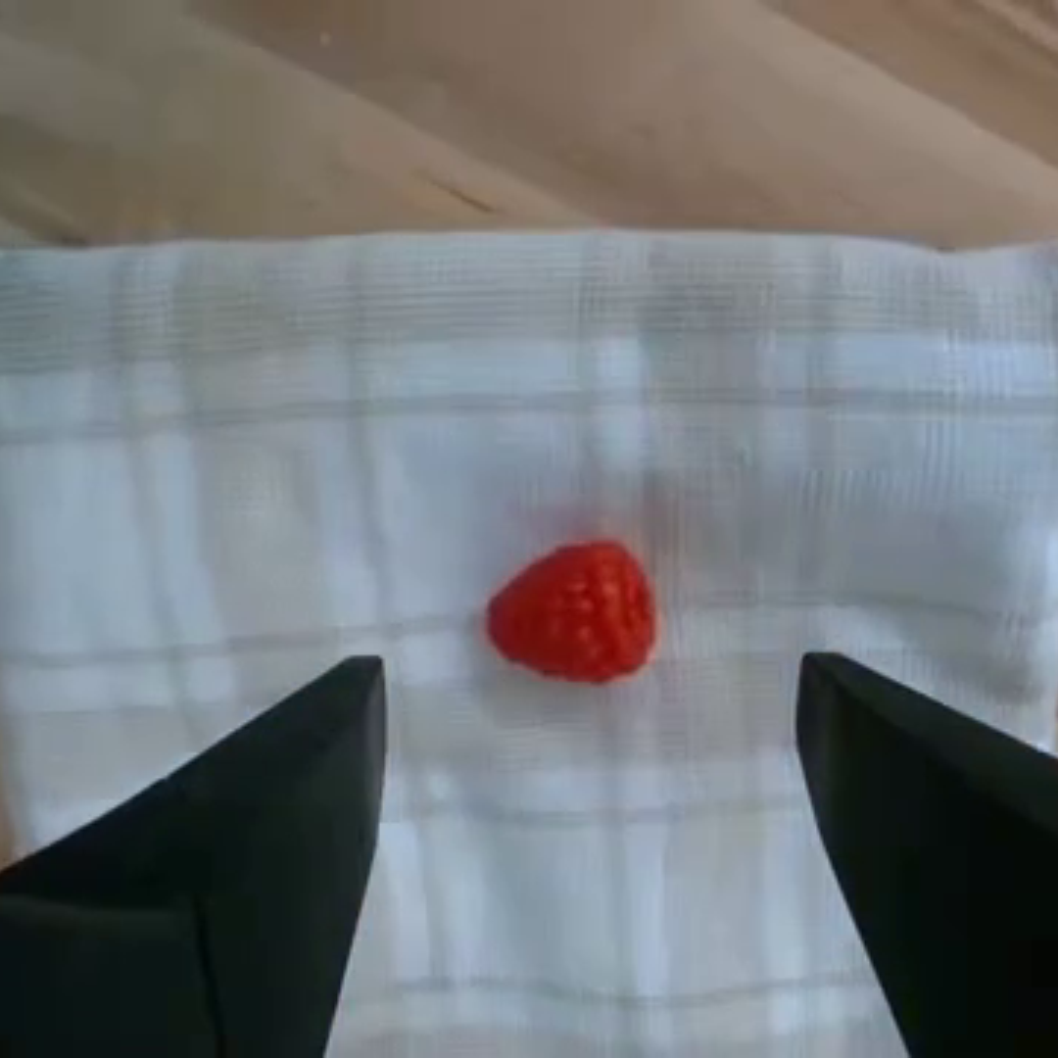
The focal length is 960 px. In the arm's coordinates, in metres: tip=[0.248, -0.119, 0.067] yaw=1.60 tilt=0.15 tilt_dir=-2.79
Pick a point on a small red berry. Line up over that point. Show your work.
Small red berry: pixel (574, 612)
Where the gripper would land: (593, 584)
Gap right in the picture ≈ -0.003 m
Gap up in the picture ≈ -0.005 m
Picture right, in the arm's axes = (cos(yaw), sin(yaw)) = (cos(1.60), sin(1.60)) = (-0.029, 1.000)
Picture up, in the arm's axes = (-sin(yaw), cos(yaw)) = (-1.000, -0.029)
Move = gap right * picture right + gap up * picture up = -0.003 * (-0.029, 1.000) + (-0.005) * (-1.000, -0.029) = (0.005, -0.003) m
Goal = tip + move = (0.248, -0.119) + (0.005, -0.003) = (0.253, -0.122) m
Length of the move = sqrt(0.005^2 + (-0.003)^2) = 0.006 m
Lined up before the move (within 0.02 m)? 0.006 < 0.02, so yes
